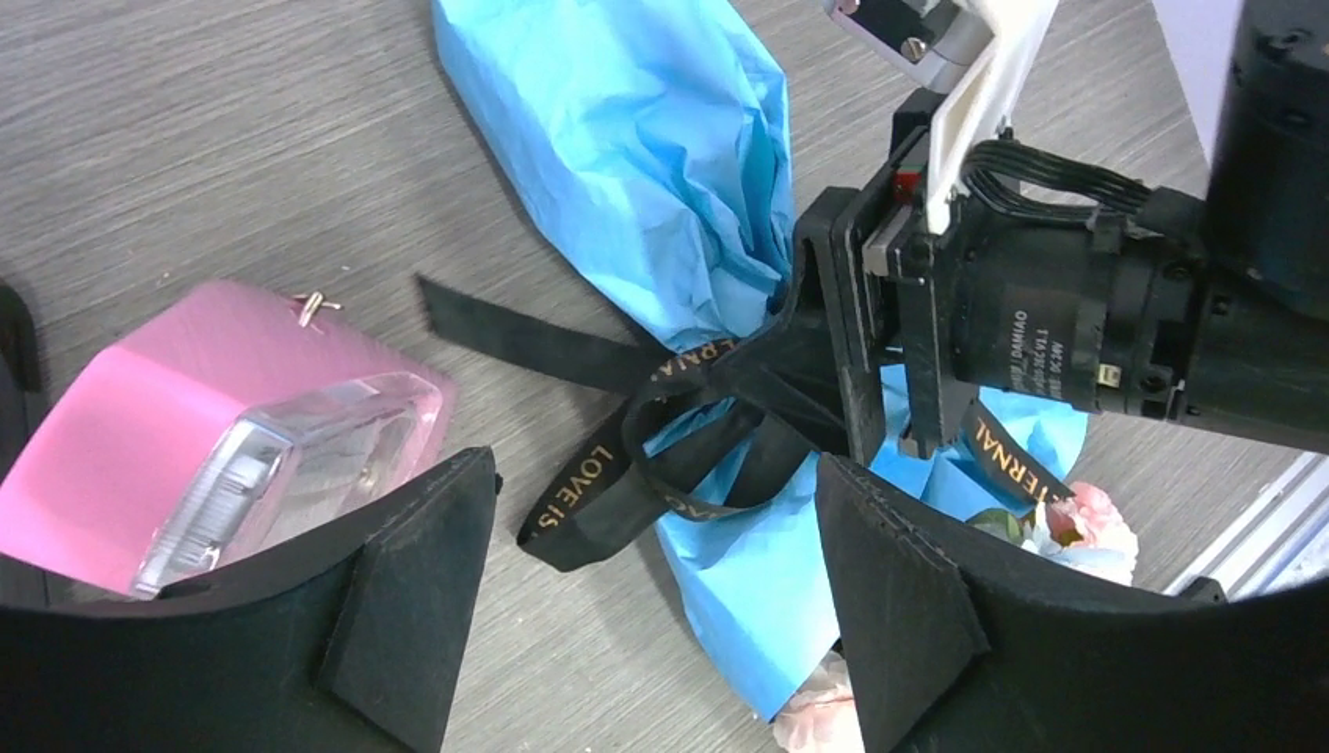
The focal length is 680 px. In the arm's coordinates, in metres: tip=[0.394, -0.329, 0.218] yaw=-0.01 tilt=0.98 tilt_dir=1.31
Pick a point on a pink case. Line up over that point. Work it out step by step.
Pink case: at (130, 466)
Where the gripper would land: (518, 440)
Offset right in the image ~ -0.095 m
Offset up in the image ~ 0.001 m
Image right, in the arm's axes = (cos(yaw), sin(yaw)) = (cos(-0.01), sin(-0.01)) = (1.000, -0.010)
Image up, in the arm's axes = (-sin(yaw), cos(yaw)) = (0.010, 1.000)
Move = offset right * image right + offset up * image up = -0.095 * (1.000, -0.010) + 0.001 * (0.010, 1.000) = (-0.095, 0.002) m
Goal = tip + move = (0.394, -0.329) + (-0.095, 0.002) = (0.299, -0.327) m
Length of the move = sqrt((-0.095)**2 + 0.002**2) = 0.095 m
Lined up before the move (within 0.02 m)? 0.095 >= 0.02, so no
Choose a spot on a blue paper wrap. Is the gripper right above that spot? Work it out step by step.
Blue paper wrap: at (624, 94)
Where the gripper would land: (518, 440)
Offset right in the image ~ 0.030 m
Offset up in the image ~ 0.144 m
Image right, in the arm's axes = (cos(yaw), sin(yaw)) = (cos(-0.01), sin(-0.01)) = (1.000, -0.010)
Image up, in the arm's axes = (-sin(yaw), cos(yaw)) = (0.010, 1.000)
Move = offset right * image right + offset up * image up = 0.030 * (1.000, -0.010) + 0.144 * (0.010, 1.000) = (0.031, 0.144) m
Goal = tip + move = (0.394, -0.329) + (0.031, 0.144) = (0.425, -0.185) m
Length of the move = sqrt(0.031**2 + 0.144**2) = 0.147 m
Lined up (within 0.02 m)? 0.147 >= 0.02, so no
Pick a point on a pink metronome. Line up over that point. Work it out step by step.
Pink metronome: at (246, 419)
Where the gripper would land: (518, 440)
Offset right in the image ~ -0.078 m
Offset up in the image ~ 0.009 m
Image right, in the arm's axes = (cos(yaw), sin(yaw)) = (cos(-0.01), sin(-0.01)) = (1.000, -0.010)
Image up, in the arm's axes = (-sin(yaw), cos(yaw)) = (0.010, 1.000)
Move = offset right * image right + offset up * image up = -0.078 * (1.000, -0.010) + 0.009 * (0.010, 1.000) = (-0.078, 0.010) m
Goal = tip + move = (0.394, -0.329) + (-0.078, 0.010) = (0.316, -0.319) m
Length of the move = sqrt((-0.078)**2 + 0.010**2) = 0.079 m
Lined up before the move (within 0.02 m)? 0.079 >= 0.02, so no
